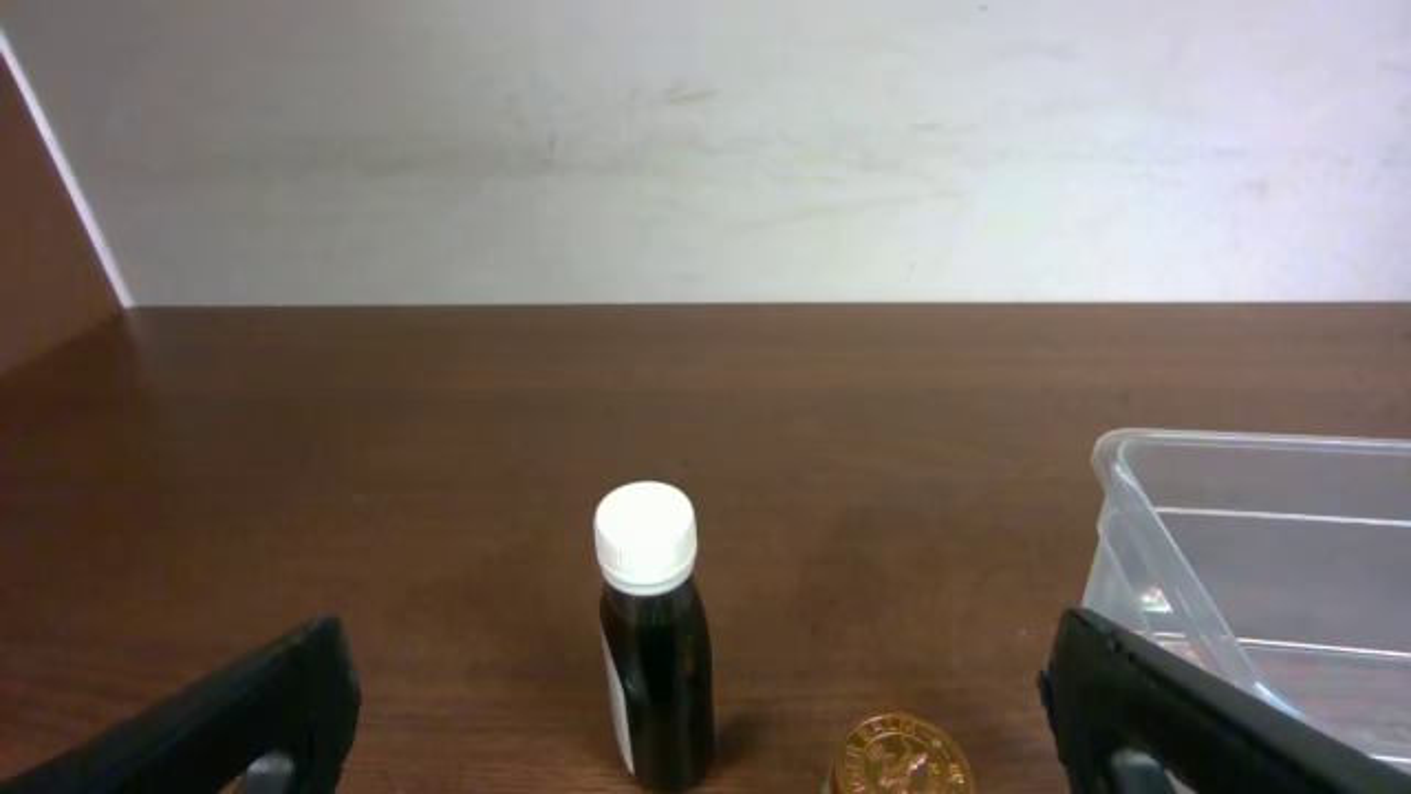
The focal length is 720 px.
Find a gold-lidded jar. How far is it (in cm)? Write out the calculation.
Position in the image: (898, 757)
Endpoints: (836, 753), (960, 753)
Apparent size = 960 - 836 = 124 px
Real size ~ 3.6 cm
Distance from the camera = focal length * real size / apparent size = 720 * 3.6 / 124 = 20.9 cm
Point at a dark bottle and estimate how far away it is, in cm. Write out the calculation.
Position in the image: (644, 521)
Endpoints: (605, 643), (706, 630)
Apparent size = sqrt((706 - 605)**2 + (643 - 630)**2) = 102 px
Real size ~ 3.1 cm
Distance from the camera = focal length * real size / apparent size = 720 * 3.1 / 102 = 21.9 cm
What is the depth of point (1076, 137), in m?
0.548
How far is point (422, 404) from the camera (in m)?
0.486
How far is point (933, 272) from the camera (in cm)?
60.6
